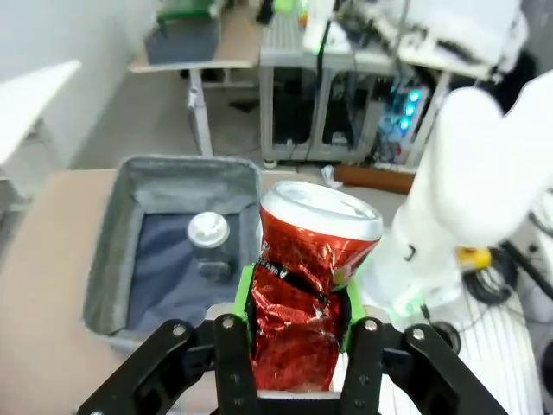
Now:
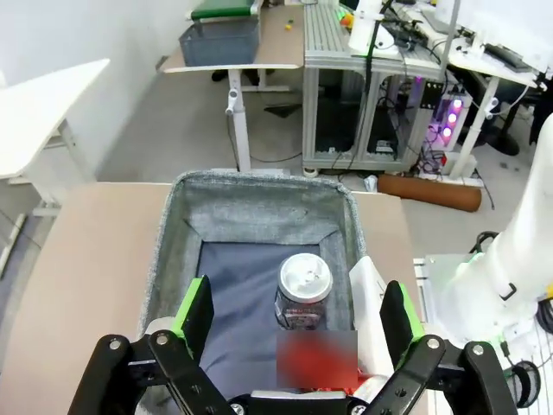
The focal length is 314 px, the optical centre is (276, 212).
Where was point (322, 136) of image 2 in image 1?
[280, 129]
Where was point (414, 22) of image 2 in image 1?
[371, 20]
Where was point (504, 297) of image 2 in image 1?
[407, 259]
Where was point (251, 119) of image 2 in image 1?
[215, 115]
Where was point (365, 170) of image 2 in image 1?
[322, 161]
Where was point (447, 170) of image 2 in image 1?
[402, 160]
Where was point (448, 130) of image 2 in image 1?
[405, 122]
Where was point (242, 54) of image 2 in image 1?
[202, 54]
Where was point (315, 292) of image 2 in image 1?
[214, 240]
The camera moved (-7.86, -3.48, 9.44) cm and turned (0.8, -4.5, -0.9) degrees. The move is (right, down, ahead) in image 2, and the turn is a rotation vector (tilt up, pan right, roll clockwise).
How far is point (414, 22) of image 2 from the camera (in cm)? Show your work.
Same point in image 1: (371, 20)
Lens distortion: too large to triangulate
Estimated depth ≈ 141.5 cm
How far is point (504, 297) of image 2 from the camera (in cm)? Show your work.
Same point in image 1: (407, 259)
Lens distortion: too large to triangulate
Estimated depth ≈ 34.8 cm
